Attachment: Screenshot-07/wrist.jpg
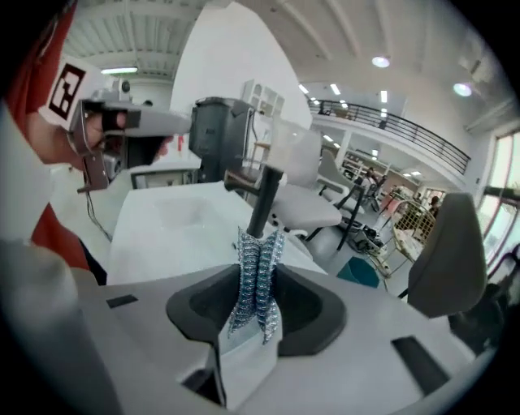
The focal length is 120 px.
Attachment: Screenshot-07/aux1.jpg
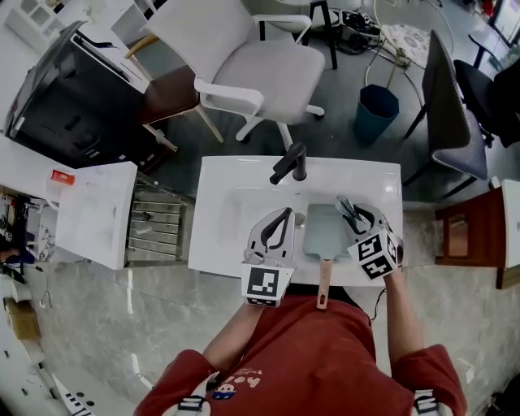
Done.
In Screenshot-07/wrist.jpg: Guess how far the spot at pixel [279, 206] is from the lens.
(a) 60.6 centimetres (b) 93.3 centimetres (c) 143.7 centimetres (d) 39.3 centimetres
(a) 60.6 centimetres

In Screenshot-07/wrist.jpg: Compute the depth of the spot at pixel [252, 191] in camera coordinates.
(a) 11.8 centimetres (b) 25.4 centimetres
(b) 25.4 centimetres

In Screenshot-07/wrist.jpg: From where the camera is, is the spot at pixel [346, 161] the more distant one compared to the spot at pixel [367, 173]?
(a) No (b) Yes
(b) Yes

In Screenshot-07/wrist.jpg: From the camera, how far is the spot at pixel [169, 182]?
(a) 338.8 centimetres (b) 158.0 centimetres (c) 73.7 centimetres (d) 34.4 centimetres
(c) 73.7 centimetres

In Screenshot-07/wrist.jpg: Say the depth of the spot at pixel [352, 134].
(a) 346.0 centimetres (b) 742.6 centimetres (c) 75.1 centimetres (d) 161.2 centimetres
(a) 346.0 centimetres

